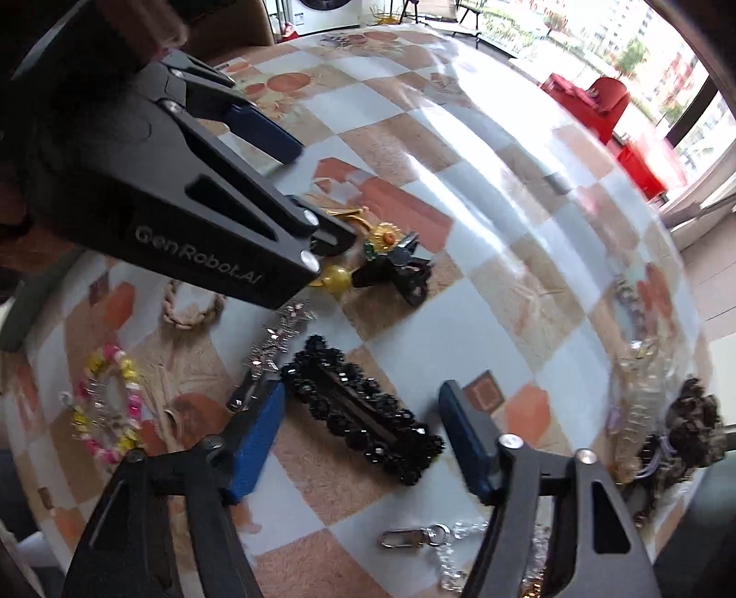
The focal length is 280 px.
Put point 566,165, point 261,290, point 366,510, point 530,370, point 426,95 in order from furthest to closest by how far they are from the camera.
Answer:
point 426,95
point 566,165
point 530,370
point 366,510
point 261,290

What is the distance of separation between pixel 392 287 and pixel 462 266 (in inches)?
1.60

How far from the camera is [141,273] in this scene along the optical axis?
138mm

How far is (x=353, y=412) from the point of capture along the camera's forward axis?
0.115 meters

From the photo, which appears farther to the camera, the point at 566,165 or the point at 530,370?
the point at 566,165

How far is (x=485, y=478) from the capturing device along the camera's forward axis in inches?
2.53

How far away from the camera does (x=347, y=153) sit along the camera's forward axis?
16.5 cm

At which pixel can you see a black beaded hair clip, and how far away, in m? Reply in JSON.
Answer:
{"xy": [364, 410], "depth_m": 0.116}

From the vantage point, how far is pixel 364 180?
0.158 metres

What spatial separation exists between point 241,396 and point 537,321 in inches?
6.17

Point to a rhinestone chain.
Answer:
(276, 341)

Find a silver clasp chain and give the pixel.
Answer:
[414, 536]

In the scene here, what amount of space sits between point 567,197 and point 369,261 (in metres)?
0.172

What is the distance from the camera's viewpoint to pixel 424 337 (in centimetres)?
13.2

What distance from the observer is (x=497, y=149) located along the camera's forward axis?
172 mm

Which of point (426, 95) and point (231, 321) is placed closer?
point (231, 321)

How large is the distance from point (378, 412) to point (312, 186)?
0.130 meters

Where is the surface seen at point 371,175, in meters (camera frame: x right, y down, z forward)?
(0.007, -0.085, 0.159)

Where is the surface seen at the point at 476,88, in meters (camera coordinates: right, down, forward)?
(0.115, -0.224, 0.196)

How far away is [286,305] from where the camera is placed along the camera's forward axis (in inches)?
5.23
